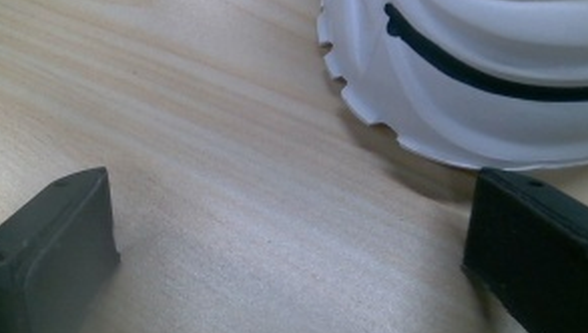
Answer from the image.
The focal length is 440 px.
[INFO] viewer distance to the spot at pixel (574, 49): 8.4 cm
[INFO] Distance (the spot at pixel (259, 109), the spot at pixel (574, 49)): 7.1 cm
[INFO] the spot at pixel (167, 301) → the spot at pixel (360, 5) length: 8.5 cm
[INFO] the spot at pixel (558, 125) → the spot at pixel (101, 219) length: 9.4 cm
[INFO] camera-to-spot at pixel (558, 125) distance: 9.6 cm
